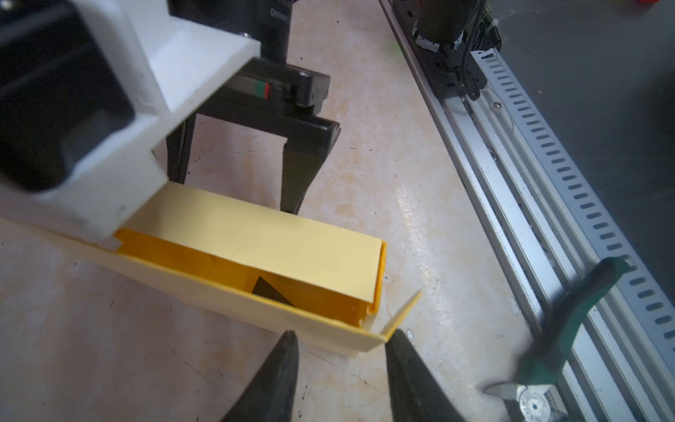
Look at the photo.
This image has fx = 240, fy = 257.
For alignment with the green-handled pliers, would you move the gripper left or right?
Answer:
right
how to center the jaws on the box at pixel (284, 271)? left or right, up or down, how much
Use centimeters.
Answer:
left: 2.8 centimetres, up: 0.7 centimetres
how far do I still have to push forward to be even with the box
Use centimeters.
Answer:
3.3 centimetres
how much further does the gripper need to advance to be level with the green-handled pliers
Use centimeters.
Answer:
5.0 centimetres
